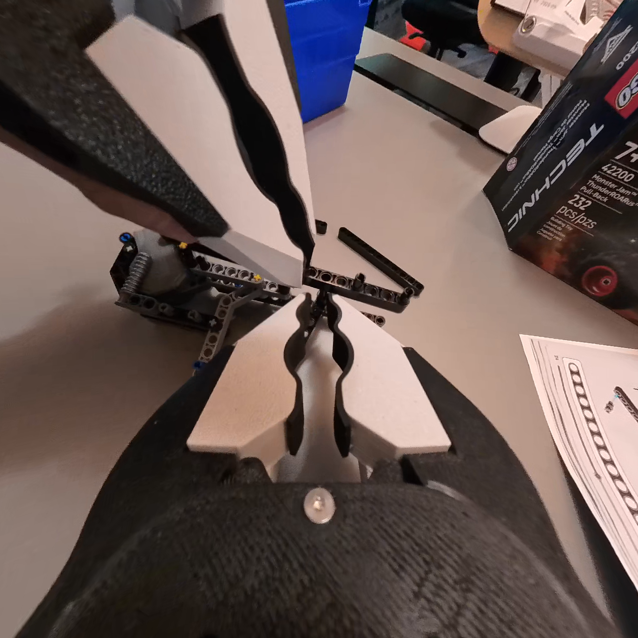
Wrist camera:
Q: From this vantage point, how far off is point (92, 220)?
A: 22.0 cm
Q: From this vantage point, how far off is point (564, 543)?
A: 13.9 cm
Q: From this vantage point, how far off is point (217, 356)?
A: 9.0 cm
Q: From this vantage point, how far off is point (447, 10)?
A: 154.1 cm
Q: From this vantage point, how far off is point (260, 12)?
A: 7.6 cm
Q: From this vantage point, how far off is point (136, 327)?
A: 17.7 cm
